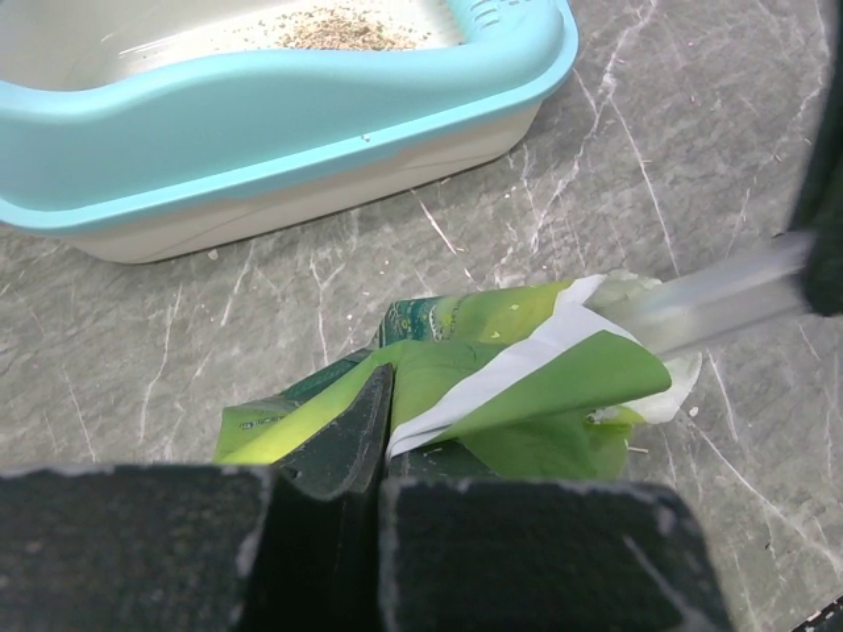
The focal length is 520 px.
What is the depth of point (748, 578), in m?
0.32
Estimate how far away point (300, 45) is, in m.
0.53
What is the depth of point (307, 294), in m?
0.42
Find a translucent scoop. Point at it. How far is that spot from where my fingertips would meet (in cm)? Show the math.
Where the fingertips would meet: pixel (399, 380), depth ~ 14.9 cm
Translucent scoop: pixel (689, 312), depth ~ 18.0 cm
Ahead = object depth - fingertip depth = 18.0 - 14.9 = 3.1 cm
Right of the fingertips ~ 10.1 cm
Down from the fingertips ~ -2.0 cm
Total distance = sqrt(ahead**2 + right**2 + down**2) = sqrt(3.1**2 + 10.1**2 + (-2.0)**2) = 10.8 cm
